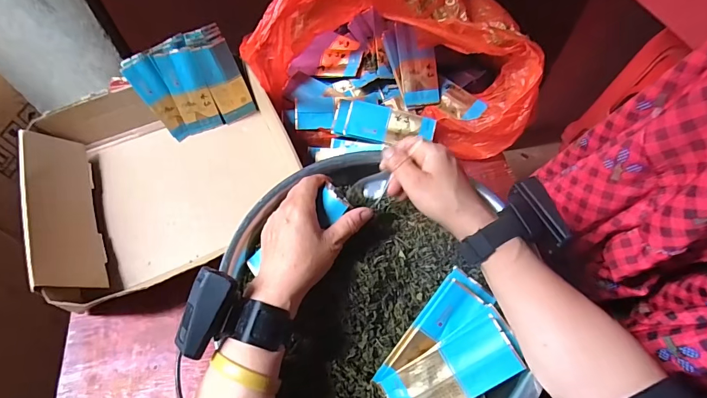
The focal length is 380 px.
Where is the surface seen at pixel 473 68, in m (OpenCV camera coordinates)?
(0.205, -0.224, 0.654)

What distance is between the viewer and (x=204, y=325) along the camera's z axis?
0.317 metres

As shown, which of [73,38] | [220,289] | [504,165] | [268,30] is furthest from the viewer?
[73,38]

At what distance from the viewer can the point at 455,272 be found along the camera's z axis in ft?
1.339

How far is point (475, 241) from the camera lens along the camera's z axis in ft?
1.170

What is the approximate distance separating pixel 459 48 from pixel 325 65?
0.220 meters

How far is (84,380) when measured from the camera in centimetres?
44.3

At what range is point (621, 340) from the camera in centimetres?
31.2

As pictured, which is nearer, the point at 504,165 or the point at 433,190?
the point at 433,190

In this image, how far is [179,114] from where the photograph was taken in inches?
23.64

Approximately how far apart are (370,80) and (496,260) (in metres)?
0.363

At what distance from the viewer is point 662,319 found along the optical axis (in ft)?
1.301

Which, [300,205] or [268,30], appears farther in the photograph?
[268,30]

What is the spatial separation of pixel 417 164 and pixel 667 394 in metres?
0.275

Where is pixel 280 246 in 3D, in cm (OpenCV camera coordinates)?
(-7.0, 4.6, 36.2)

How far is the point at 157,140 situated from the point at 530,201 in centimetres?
55.3

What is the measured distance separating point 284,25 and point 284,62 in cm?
5.0

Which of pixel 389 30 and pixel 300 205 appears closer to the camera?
pixel 300 205

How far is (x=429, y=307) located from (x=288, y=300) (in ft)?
0.487

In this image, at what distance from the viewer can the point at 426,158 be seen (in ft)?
1.255

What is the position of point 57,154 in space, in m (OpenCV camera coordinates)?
(-0.426, -0.064, 0.550)

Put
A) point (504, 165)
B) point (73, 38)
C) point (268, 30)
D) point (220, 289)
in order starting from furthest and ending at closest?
point (73, 38) → point (504, 165) → point (268, 30) → point (220, 289)

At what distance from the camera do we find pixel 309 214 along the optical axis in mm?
369
